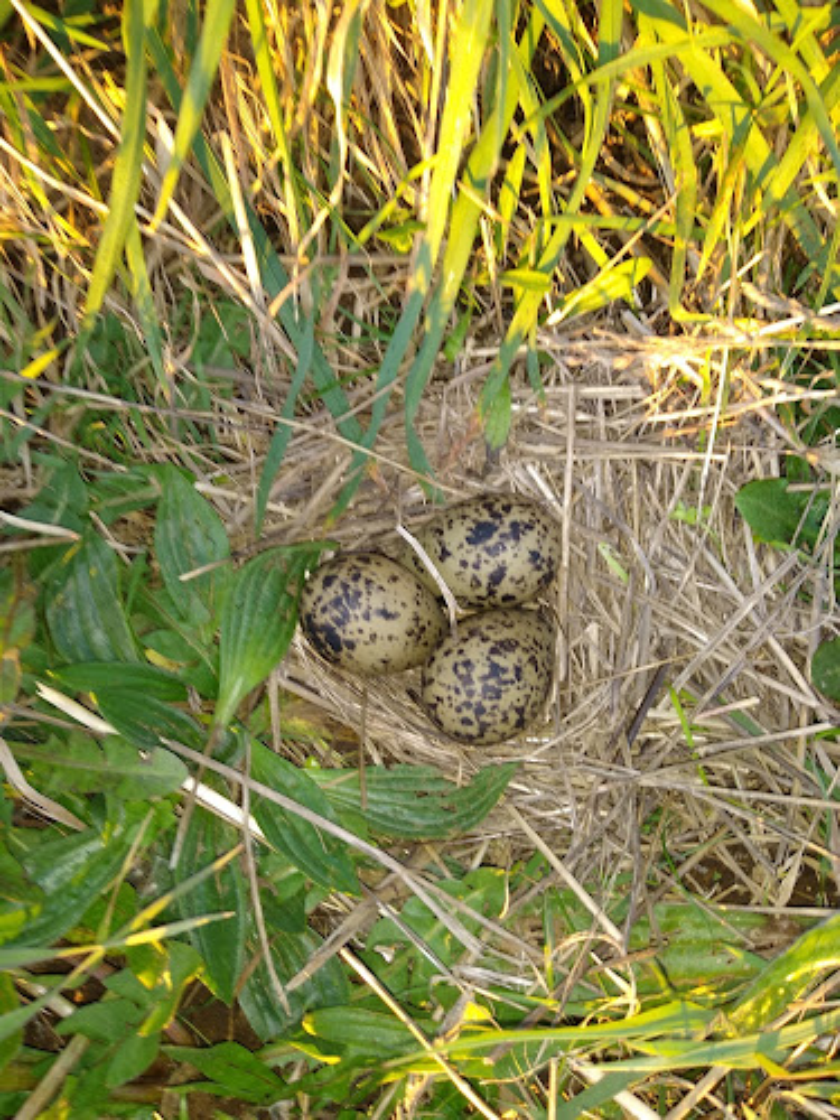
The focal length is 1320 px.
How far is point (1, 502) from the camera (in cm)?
41.0
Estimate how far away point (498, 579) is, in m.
0.403
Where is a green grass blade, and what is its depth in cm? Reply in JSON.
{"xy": [464, 240], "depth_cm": 36.4}
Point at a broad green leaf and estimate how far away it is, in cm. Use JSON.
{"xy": [415, 798], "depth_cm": 42.0}
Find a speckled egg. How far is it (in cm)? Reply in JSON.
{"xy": [370, 614], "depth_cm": 39.7}
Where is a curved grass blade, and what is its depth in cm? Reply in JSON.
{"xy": [263, 258], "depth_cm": 39.0}
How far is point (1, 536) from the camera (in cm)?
40.6
